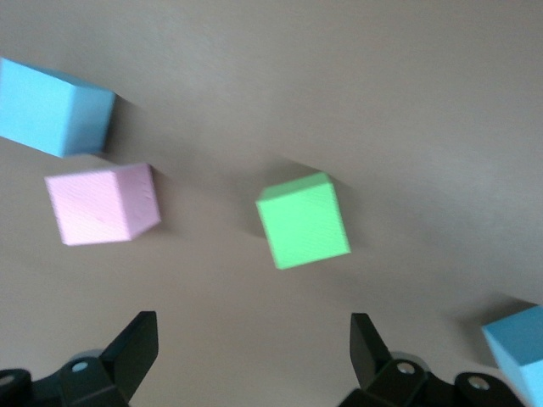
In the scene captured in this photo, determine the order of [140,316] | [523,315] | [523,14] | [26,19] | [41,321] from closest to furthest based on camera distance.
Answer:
[140,316], [523,14], [26,19], [523,315], [41,321]

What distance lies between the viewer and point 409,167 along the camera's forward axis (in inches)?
12.16

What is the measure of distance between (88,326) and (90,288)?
1.97 inches

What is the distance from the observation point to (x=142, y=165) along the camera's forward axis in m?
0.313

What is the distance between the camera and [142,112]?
0.314 m

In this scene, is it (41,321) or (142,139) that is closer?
(142,139)

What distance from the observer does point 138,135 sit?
0.319m

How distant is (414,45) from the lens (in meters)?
0.283

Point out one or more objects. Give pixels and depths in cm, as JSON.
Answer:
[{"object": "green block", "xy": [303, 219], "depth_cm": 26.4}, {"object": "pink block", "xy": [103, 204], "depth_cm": 27.4}, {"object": "light blue block", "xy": [53, 107], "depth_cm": 25.9}]

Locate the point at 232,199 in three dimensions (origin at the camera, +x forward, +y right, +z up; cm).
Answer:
(32.9, -4.2, 0.7)

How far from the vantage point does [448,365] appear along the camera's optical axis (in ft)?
1.173

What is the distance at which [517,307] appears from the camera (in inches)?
13.23

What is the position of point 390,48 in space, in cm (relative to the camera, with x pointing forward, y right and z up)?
(28.5, 10.2, 13.8)

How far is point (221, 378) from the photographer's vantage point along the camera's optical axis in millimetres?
382

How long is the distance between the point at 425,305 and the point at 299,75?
0.865ft

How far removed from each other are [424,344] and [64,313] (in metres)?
0.407

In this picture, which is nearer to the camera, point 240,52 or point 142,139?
point 240,52

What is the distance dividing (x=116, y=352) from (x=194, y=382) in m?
0.315
